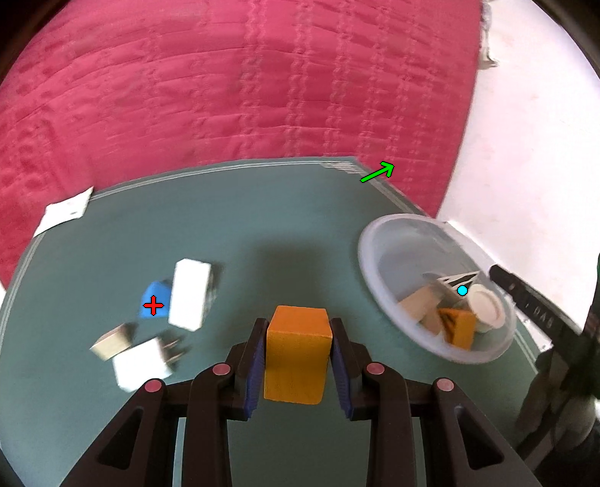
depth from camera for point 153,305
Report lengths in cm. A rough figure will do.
Depth: 18 centimeters.

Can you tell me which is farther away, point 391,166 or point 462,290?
Point 391,166 is the more distant one.

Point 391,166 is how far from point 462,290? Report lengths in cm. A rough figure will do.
It's about 52 centimeters.

